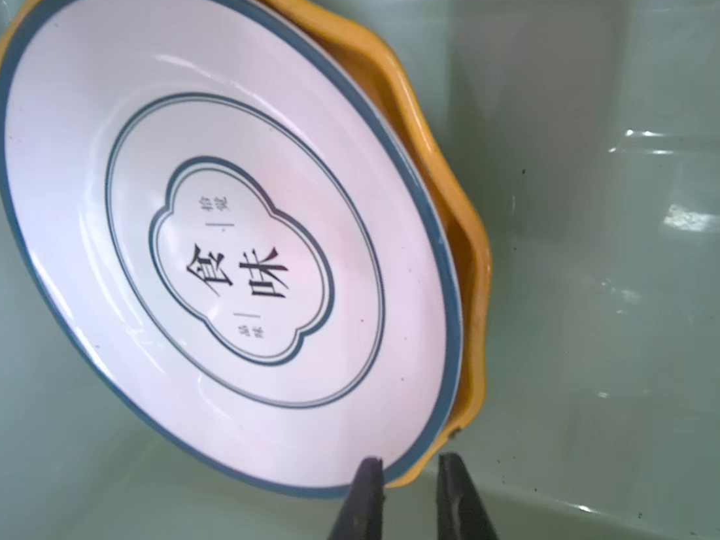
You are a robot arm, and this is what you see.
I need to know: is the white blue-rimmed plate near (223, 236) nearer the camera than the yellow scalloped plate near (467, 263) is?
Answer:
no
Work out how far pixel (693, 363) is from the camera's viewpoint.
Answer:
around 13.0 centimetres
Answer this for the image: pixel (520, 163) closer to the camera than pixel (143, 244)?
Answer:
yes
